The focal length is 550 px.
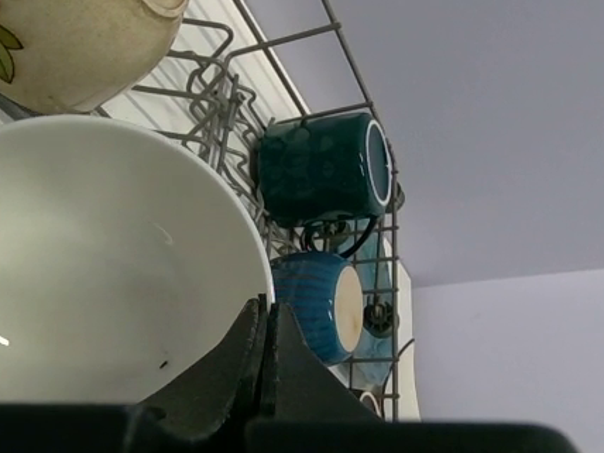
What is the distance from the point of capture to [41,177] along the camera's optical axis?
0.162 m

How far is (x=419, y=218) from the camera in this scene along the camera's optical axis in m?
0.784

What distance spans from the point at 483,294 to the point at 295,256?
62.7cm

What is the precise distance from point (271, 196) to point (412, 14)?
20.5 centimetres

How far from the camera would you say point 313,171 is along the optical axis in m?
0.424

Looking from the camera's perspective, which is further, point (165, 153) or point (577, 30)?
point (577, 30)

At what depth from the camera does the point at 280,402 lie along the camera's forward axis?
3.11 inches

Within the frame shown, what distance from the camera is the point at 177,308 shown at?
18.6 centimetres

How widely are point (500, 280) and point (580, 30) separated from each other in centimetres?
53.5

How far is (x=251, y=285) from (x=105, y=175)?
5.7cm

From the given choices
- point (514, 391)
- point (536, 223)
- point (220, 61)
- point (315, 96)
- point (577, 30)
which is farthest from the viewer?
point (514, 391)

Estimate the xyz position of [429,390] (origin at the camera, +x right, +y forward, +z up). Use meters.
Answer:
(0.210, 0.901, -0.269)

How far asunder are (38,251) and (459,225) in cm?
69.6

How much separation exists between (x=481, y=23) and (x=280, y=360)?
0.465m

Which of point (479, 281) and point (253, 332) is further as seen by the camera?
point (479, 281)

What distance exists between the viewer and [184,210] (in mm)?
178

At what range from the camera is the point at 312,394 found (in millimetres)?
83

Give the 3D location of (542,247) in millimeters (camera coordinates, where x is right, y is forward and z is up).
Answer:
(362, 833, -32)

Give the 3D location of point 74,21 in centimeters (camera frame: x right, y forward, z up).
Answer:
(-8.3, 20.0, 7.4)

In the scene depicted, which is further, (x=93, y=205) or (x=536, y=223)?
(x=536, y=223)

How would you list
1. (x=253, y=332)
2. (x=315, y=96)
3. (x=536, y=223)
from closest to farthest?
(x=253, y=332)
(x=315, y=96)
(x=536, y=223)

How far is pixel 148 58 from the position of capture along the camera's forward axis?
0.235 m

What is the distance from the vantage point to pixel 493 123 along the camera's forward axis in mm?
599
